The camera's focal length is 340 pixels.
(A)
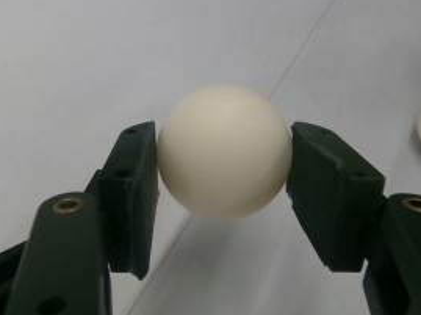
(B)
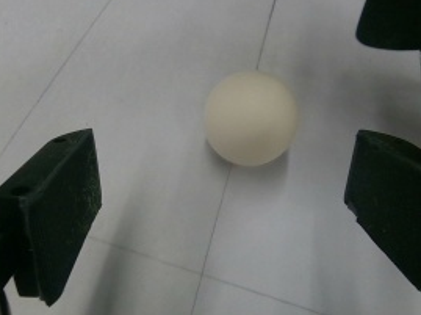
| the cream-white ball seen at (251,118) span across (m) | 0.037 |
